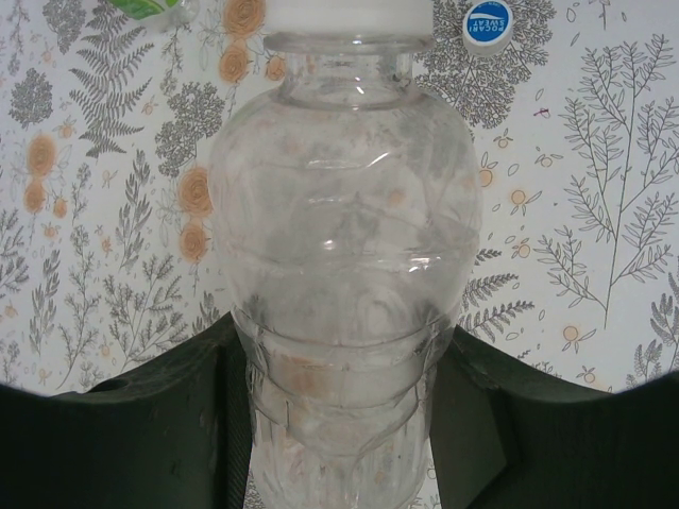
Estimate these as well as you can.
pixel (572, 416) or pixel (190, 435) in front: Pixel (572, 416)
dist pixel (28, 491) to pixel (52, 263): 44 centimetres
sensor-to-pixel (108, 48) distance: 38 centimetres
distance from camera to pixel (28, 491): 4 centimetres
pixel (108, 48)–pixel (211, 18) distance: 11 centimetres
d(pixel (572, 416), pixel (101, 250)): 42 centimetres
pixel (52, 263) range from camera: 40 centimetres
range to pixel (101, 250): 38 centimetres
